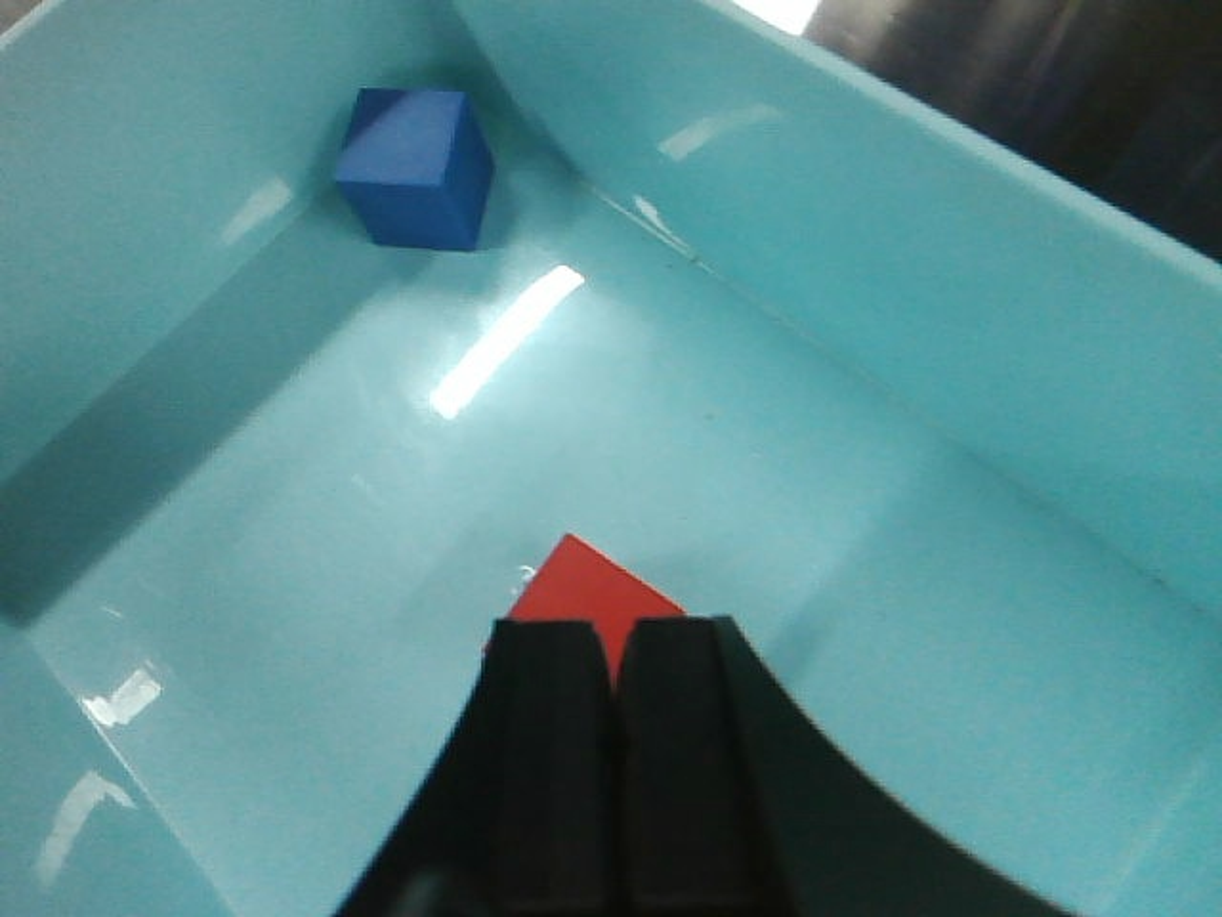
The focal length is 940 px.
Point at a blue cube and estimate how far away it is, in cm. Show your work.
Pixel: (413, 170)
Edges: (408, 244), (419, 90)
Apparent size = sqrt((419 - 408)^2 + (244 - 90)^2) = 154 px
Real size ≈ 4.6 cm
Distance from the camera = focal length * real size / apparent size = 940 * 4.6 / 154 = 28.1 cm
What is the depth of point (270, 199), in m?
0.300
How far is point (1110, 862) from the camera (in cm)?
22.1
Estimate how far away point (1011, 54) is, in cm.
31.5
